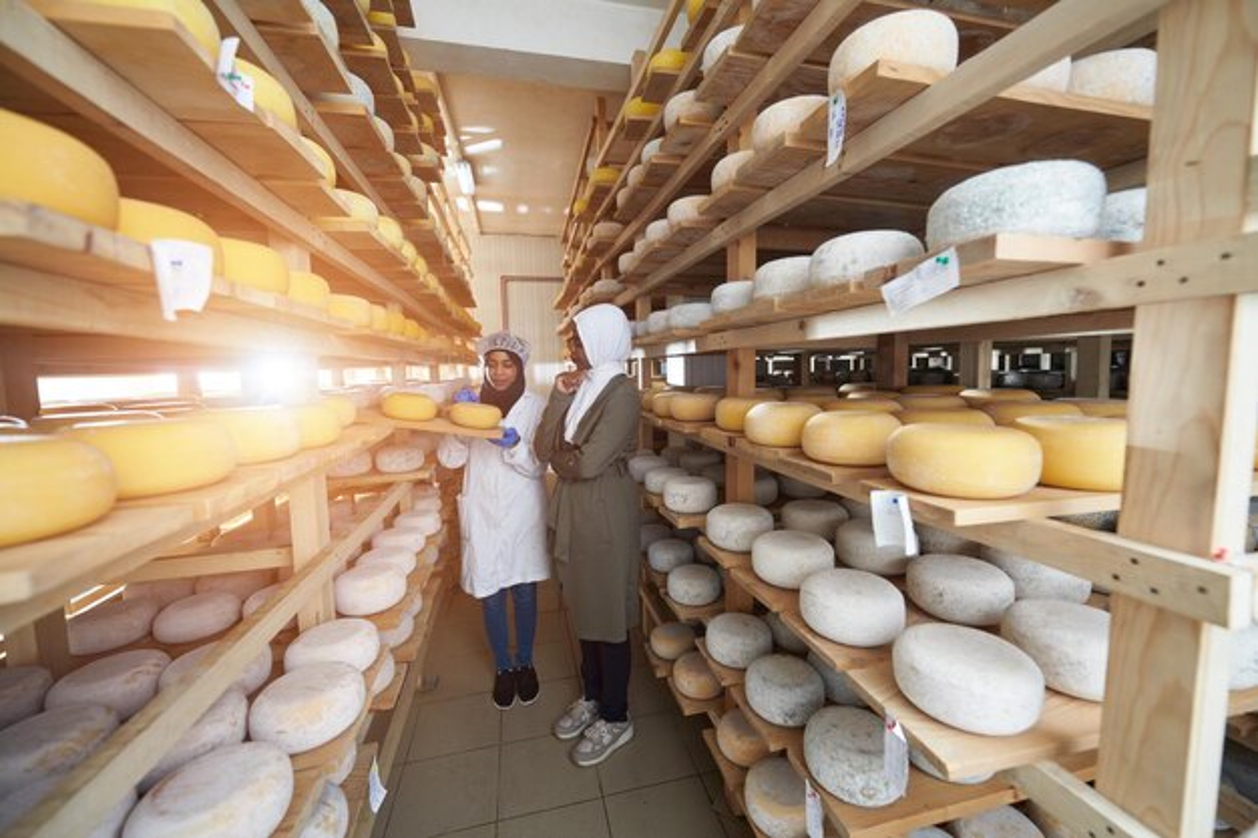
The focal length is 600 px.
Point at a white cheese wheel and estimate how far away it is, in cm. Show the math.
Pixel: (1019, 203)
Edge pixels: (927, 220), (1104, 189)
Span in pixels = √((1104 − 927)² + (220 − 189)²) = 180 px
Actual span ≈ 28.6 cm
Depth = focal length × actual span / span in pixels = 600 × 28.6 / 180 = 95.3 cm
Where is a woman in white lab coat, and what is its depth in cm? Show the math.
Pixel: (505, 513)
Edge pixels: (497, 332), (509, 706)
Span in pixels = √((509 − 497)² + (706 − 332)²) = 374 px
Actual span ≈ 155.2 cm
Depth = focal length × actual span / span in pixels = 600 × 155.2 / 374 = 249.0 cm
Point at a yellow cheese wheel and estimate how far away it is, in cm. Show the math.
Pixel: (161, 453)
Edge pixels: (63, 433), (234, 461)
Span in pixels = √((234 − 63)² + (461 − 433)²) = 173 px
Actual span ≈ 25.3 cm
Depth = focal length × actual span / span in pixels = 600 × 25.3 / 173 = 87.7 cm
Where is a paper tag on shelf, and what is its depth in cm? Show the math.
Pixel: (181, 274)
Edge pixels: (179, 240), (183, 310)
Span in pixels = √((183 − 179)² + (310 − 240)²) = 70 px
Actual span ≈ 9.6 cm
Depth = focal length × actual span / span in pixels = 600 × 9.6 / 70 = 82.3 cm
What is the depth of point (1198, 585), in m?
0.791
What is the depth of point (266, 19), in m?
1.489
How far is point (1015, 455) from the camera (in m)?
1.010
